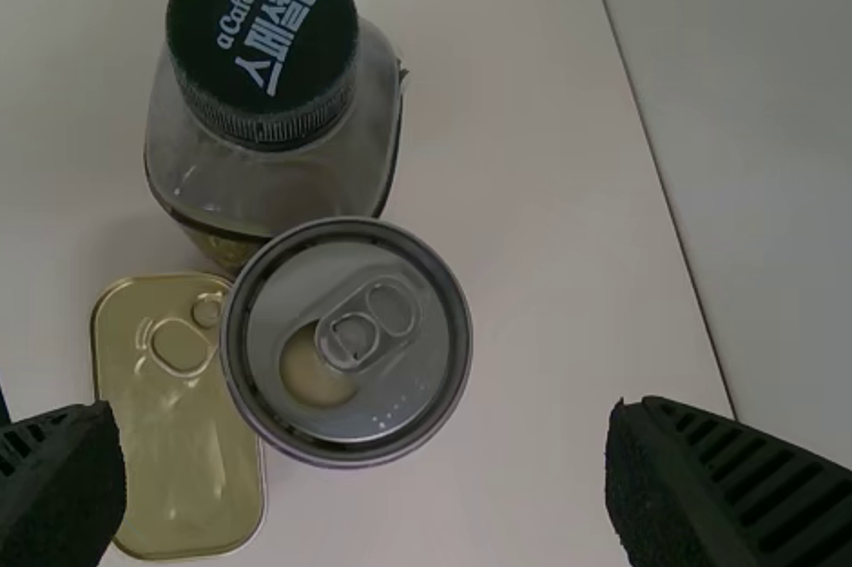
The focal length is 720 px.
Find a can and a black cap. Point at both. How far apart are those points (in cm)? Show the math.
Can: pixel (345, 319), depth ≈ 15.6 cm
Black cap: pixel (260, 17), depth ≈ 14.2 cm
Gap across the image ≈ 6.2 cm
Depth gap = 15.6 - 14.2 = 1.4 cm
Distance = √(gap across the image² + depth gap²) = √(6.2² + 1.4²) = 6.4 cm
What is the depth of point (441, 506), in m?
0.308
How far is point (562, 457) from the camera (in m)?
0.317
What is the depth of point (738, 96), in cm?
27.2
